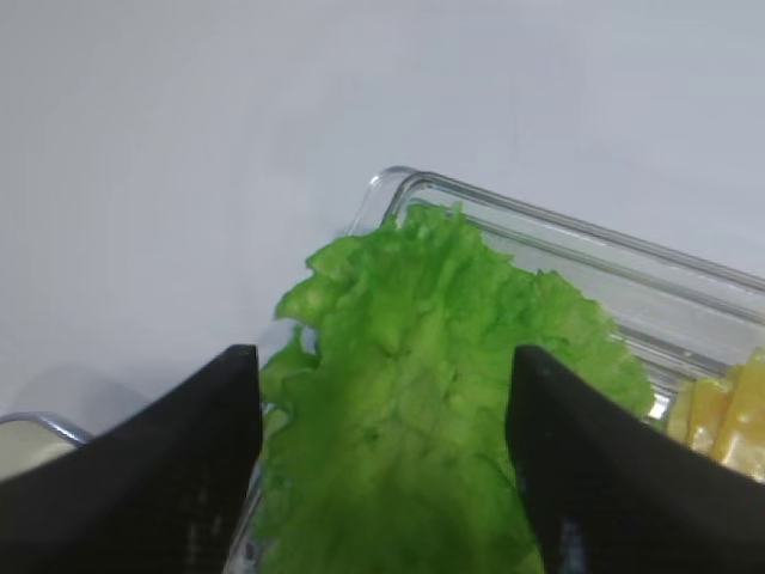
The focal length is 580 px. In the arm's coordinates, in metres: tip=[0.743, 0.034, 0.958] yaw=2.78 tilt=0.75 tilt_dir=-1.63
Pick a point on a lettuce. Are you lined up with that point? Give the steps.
Lettuce: pixel (389, 477)
Going straight down, the gripper lands at: (435, 413)
Offset right in the image ≈ -0.014 m
Offset up in the image ≈ -0.018 m
Image right, in the arm's axes = (cos(yaw), sin(yaw)) = (cos(2.78), sin(2.78)) = (-0.935, 0.354)
Image up, in the arm's axes = (-sin(yaw), cos(yaw)) = (-0.354, -0.935)
Move = offset right · image right + offset up · image up = -0.014 · (-0.935, 0.354) + (-0.018) · (-0.354, -0.935) = (0.019, 0.012) m
Target = tip + move = (0.743, 0.034) + (0.019, 0.012) = (0.762, 0.046) m
Distance to move = √(0.019² + 0.012²) = 0.022 m
Lined up (within 0.02 m)? 0.022 ≥ 0.02, so no
